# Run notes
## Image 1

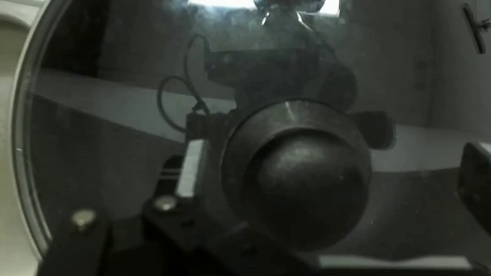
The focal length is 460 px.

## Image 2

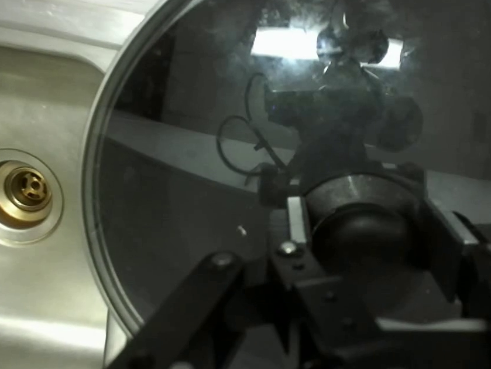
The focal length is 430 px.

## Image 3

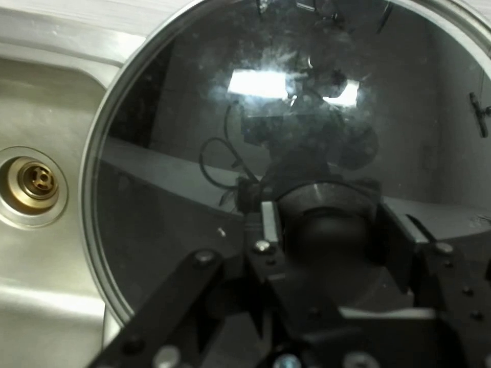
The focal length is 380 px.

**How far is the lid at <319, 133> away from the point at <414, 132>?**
0.049 m

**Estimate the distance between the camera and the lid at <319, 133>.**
0.189 m

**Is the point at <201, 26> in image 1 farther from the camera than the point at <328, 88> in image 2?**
yes

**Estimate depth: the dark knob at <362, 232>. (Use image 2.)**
0.144 m

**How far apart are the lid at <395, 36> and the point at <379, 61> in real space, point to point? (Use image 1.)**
0.014 m

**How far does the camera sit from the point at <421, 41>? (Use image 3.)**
0.181 m

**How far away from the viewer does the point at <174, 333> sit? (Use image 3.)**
0.088 m

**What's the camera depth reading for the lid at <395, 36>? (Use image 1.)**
0.209 m

